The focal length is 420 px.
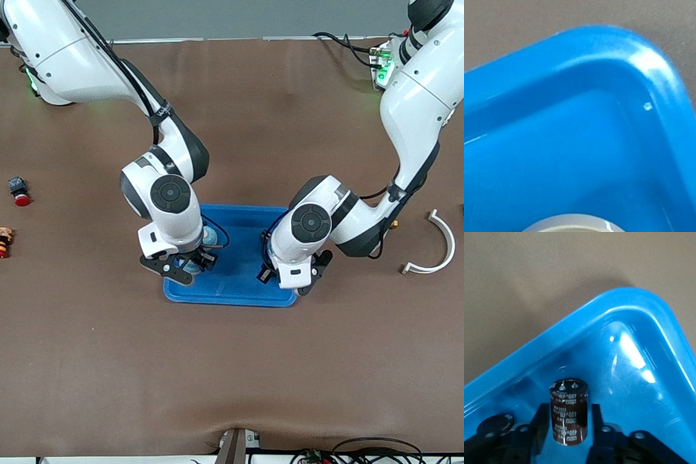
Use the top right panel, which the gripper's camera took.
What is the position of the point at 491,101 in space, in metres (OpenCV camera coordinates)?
(-0.035, -0.006, 0.168)

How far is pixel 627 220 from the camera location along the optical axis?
0.192 m

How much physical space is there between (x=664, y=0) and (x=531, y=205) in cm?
11.4

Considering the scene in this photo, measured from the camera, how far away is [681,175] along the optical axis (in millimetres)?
164

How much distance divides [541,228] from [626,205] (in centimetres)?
5.9

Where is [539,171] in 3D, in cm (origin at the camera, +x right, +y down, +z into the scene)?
(-1.9, 2.6, 19.4)

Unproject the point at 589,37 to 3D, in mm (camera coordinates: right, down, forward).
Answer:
(4, -31, 164)

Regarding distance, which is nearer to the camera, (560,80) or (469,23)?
(560,80)

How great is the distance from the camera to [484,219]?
19.5 centimetres

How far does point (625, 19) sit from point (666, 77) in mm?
46

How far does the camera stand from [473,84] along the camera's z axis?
165mm

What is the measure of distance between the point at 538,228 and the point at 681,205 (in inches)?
2.50

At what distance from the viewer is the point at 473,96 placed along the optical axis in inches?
6.51

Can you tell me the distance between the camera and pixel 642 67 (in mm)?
164

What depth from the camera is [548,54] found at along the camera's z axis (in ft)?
0.540

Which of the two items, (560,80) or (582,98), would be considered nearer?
(560,80)

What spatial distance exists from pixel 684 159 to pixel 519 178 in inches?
3.06

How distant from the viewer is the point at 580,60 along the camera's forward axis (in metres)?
0.164

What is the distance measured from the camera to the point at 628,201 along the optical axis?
0.192 metres

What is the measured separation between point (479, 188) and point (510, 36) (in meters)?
0.073
